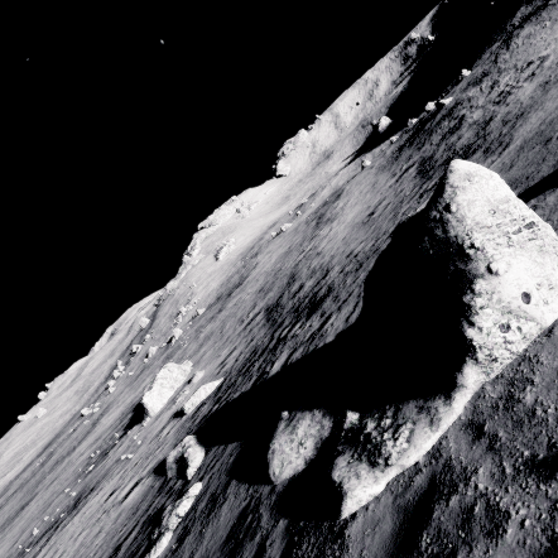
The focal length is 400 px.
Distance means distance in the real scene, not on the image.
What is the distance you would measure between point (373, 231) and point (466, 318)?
21.6 meters

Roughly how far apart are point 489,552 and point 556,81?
84.7 ft

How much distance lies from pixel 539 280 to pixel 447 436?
294cm

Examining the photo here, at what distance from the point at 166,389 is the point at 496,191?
31701 mm

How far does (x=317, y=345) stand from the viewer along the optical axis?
1605 cm

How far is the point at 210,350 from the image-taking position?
39.5 m

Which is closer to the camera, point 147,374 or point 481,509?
point 481,509

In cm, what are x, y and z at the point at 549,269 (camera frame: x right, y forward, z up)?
(447, 669, 13)

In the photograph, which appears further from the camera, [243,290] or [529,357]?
[243,290]

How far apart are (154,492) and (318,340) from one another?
33.2 feet

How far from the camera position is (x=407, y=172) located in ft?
122

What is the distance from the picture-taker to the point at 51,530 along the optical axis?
84.1ft

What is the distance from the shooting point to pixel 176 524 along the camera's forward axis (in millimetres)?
12397

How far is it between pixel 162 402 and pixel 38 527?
1271 centimetres

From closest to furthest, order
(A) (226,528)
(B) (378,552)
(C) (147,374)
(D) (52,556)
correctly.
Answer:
1. (B) (378,552)
2. (A) (226,528)
3. (D) (52,556)
4. (C) (147,374)

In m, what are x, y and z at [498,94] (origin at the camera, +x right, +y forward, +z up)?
(17.80, 34.30, 14.82)

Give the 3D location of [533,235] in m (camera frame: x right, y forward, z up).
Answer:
(4.42, 7.09, 0.72)

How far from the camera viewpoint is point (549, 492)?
14.0 ft

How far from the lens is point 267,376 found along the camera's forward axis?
59.7 ft

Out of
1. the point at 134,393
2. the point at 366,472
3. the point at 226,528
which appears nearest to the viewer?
the point at 366,472

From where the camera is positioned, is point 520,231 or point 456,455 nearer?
point 456,455

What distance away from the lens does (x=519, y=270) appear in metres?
6.65

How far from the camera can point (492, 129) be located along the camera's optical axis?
25109mm
